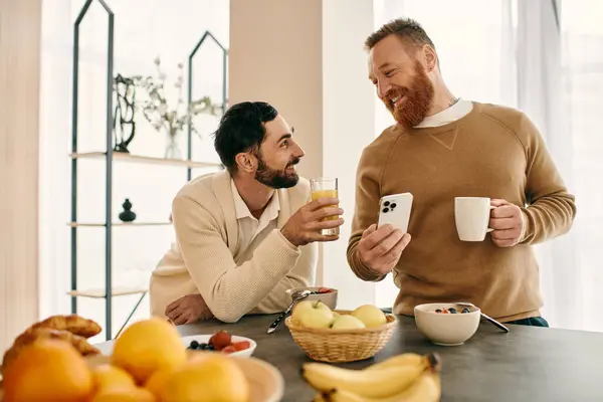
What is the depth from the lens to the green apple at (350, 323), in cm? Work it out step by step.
Opposite edges: (331, 325), (364, 325)
Real size across the line of sight: about 6.8 cm
Size in the image = 364 - 331 = 33 px
Focal length: about 540 px
Depth = focal length * real size / size in the image = 540 * 6.8 / 33 = 111.3 cm
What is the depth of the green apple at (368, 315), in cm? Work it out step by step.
Opposite edges: (351, 314), (385, 315)
Real size across the line of sight: about 7.3 cm
Size in the image = sqrt((385 - 351)^2 + (315 - 314)^2) = 34 px
Depth = focal length * real size / size in the image = 540 * 7.3 / 34 = 115.9 cm
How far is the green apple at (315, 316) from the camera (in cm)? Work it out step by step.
Opposite edges: (291, 313), (334, 316)
Real size across the line of sight: about 9.1 cm
Size in the image = sqrt((334 - 291)^2 + (316 - 313)^2) = 43 px
Depth = focal length * real size / size in the image = 540 * 9.1 / 43 = 114.3 cm
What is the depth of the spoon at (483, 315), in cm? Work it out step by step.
Opposite edges: (462, 302), (509, 330)
Real size across the line of sight: about 14.1 cm
Size in the image = sqrt((509 - 462)^2 + (330 - 302)^2) = 55 px
Depth = focal length * real size / size in the image = 540 * 14.1 / 55 = 138.4 cm
